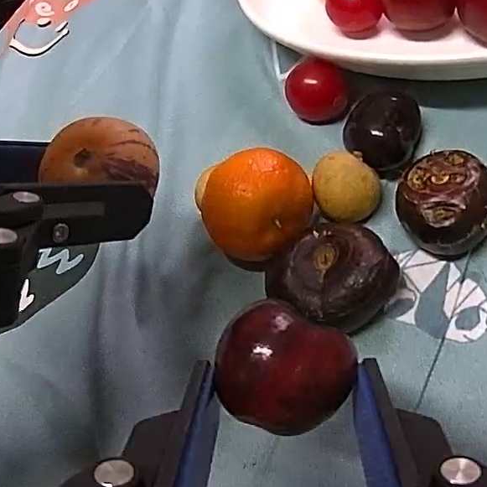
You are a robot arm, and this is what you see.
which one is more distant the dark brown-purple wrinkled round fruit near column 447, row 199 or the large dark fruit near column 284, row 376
The dark brown-purple wrinkled round fruit is more distant.
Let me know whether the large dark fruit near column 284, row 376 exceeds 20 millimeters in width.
yes
